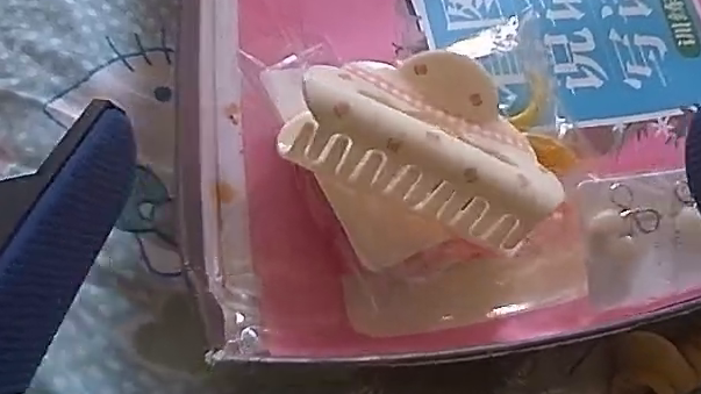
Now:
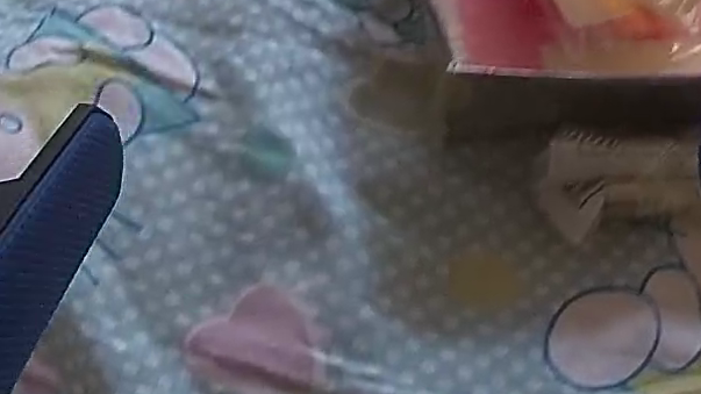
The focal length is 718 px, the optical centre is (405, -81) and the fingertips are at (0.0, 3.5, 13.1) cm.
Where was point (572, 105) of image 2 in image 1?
[365, 370]
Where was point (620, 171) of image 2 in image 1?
out of view
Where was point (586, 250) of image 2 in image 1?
out of view
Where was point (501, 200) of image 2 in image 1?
out of view
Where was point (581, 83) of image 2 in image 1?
[367, 363]
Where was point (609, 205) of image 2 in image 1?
out of view
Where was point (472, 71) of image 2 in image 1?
[238, 358]
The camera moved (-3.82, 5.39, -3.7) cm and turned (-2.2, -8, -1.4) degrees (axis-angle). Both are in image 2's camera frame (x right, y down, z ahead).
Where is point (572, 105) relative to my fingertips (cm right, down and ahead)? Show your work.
Same point in image 1: (365, 370)
Lens distortion: too large to triangulate
Estimated depth ≈ 19.0 cm
Right of the camera ≈ 4.6 cm
Down from the camera ≈ 5.1 cm
From the fingertips = (right, down, depth) − fingertips = (4.6, 5.1, 19.0) − (0.0, 3.5, 13.1) = (4.6, 1.6, 5.9) cm
Between the fingers? no
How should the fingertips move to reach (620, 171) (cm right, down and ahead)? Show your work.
Same point in image 1: out of view, so can't triangulate
Estimated depth ≈ 18.2 cm
Right of the camera ≈ 5.9 cm
Down from the camera ≈ 6.9 cm
From the fingertips = (right, down, depth) − fingertips = (5.9, 6.9, 18.2) − (0.0, 3.5, 13.1) = (5.9, 3.4, 5.1) cm
Between the fingers? no
